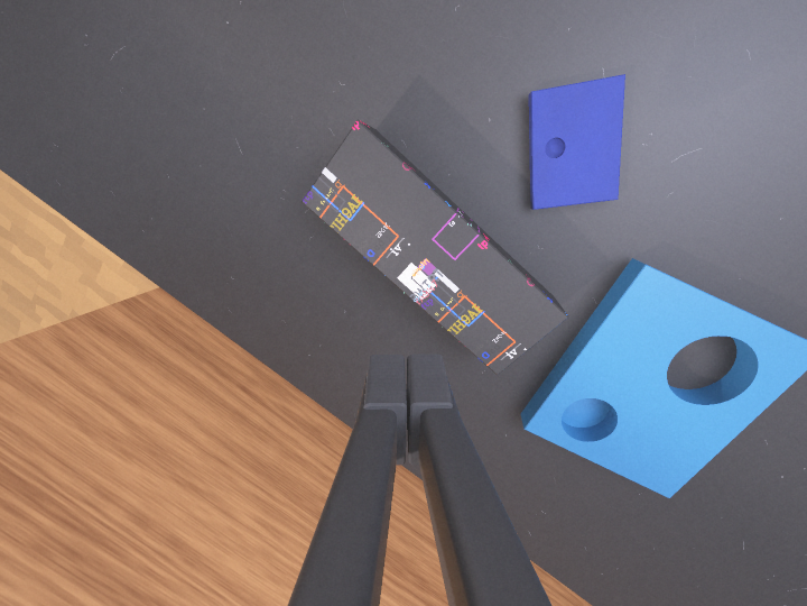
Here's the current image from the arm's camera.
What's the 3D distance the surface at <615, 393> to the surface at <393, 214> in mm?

~184 millimeters

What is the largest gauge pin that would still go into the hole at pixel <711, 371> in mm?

~48 millimeters

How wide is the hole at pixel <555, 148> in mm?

~11 millimeters

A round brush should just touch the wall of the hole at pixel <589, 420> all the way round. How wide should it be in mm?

~36 millimeters

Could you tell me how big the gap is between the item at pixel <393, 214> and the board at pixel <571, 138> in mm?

~29 millimeters

